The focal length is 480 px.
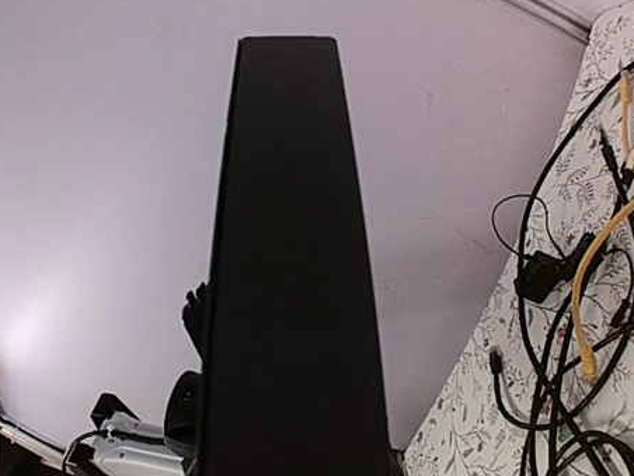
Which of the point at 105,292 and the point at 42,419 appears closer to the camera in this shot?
the point at 105,292

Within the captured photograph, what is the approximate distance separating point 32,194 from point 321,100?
0.731 metres

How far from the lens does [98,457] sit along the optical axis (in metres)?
0.399

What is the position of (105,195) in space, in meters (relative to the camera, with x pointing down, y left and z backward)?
(-0.062, 0.317, -0.670)

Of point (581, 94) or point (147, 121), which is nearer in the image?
point (581, 94)

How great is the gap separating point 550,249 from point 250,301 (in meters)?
0.526

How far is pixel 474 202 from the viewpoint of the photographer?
0.663 metres

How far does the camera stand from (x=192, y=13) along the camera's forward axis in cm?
60.2

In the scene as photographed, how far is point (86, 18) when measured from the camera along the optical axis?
60.2cm

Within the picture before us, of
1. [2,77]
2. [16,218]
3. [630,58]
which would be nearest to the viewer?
[630,58]

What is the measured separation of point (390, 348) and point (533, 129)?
390 millimetres

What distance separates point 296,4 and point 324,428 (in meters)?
0.638

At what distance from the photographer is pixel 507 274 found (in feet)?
1.980

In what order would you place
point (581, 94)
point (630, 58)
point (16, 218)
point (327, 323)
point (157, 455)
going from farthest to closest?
point (16, 218) → point (581, 94) → point (630, 58) → point (157, 455) → point (327, 323)

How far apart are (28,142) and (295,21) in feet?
1.489

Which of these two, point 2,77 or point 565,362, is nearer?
point 565,362

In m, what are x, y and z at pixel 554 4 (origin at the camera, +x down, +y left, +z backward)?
(-0.325, -0.345, -0.569)

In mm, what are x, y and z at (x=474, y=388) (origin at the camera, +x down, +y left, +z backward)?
(191, -202, -568)

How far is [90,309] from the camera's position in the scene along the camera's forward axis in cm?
71.7

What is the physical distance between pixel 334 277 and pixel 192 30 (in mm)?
634

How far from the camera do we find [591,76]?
20.56 inches

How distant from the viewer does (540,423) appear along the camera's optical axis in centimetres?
40.4

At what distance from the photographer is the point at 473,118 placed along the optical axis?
634 millimetres
